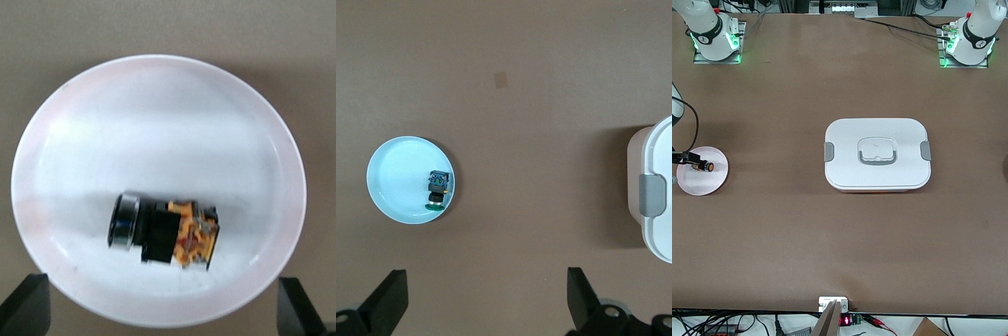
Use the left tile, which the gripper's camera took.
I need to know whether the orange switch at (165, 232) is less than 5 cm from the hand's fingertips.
No
